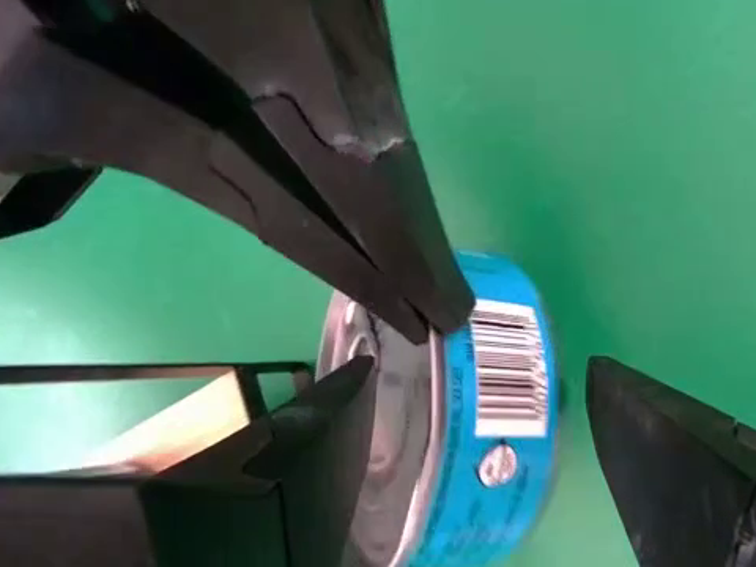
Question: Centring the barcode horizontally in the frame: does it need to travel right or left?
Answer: Left.

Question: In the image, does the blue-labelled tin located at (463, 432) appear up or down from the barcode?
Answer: Down.

